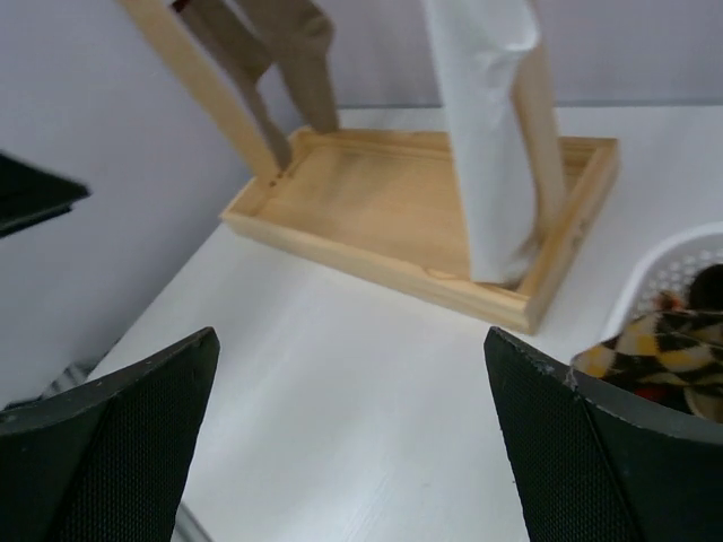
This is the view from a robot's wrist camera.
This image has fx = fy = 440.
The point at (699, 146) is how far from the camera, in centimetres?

Close to 48.7 cm.

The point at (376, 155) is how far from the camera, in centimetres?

Close to 75.6 cm.

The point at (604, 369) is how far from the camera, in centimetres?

Close to 27.3 cm.

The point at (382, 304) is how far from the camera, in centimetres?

Close to 55.6 cm.

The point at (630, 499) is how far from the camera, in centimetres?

Close to 7.1 cm.

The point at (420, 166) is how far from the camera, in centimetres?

Close to 68.3 cm.

